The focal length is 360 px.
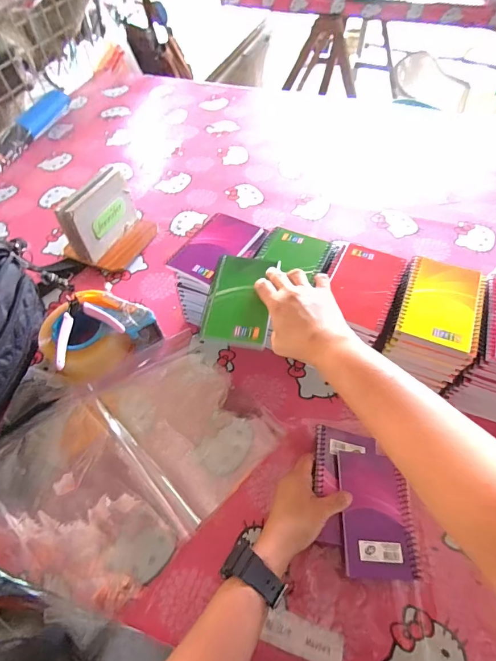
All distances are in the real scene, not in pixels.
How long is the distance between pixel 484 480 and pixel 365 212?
61.3 cm

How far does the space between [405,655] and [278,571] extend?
6.25 inches

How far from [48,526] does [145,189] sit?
66.1 centimetres

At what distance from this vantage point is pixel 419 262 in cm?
47.9

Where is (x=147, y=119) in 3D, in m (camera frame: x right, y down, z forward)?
(-0.272, -0.569, 0.981)

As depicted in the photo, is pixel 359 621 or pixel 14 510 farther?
pixel 14 510

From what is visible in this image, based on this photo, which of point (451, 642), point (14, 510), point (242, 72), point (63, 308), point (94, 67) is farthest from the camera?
point (242, 72)

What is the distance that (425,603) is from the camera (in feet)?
1.282

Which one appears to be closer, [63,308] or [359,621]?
[359,621]

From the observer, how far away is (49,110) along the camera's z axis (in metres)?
0.971

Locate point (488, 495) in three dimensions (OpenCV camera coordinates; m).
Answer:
(0.158, 0.108, 0.239)

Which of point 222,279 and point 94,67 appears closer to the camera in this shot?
point 222,279

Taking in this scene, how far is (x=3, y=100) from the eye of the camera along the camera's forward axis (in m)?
0.933

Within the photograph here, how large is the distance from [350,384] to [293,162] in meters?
0.684

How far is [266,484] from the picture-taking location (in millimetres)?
465

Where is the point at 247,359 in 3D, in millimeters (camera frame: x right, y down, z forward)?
(0, 45, 563)

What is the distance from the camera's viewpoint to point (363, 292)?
465 mm

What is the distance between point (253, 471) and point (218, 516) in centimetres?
6.8

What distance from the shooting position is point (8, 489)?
0.463 meters

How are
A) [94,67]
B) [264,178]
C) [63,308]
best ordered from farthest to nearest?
1. [94,67]
2. [264,178]
3. [63,308]

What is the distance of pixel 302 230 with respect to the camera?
719mm

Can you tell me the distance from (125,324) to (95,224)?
0.740 feet

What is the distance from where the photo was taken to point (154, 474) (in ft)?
1.545
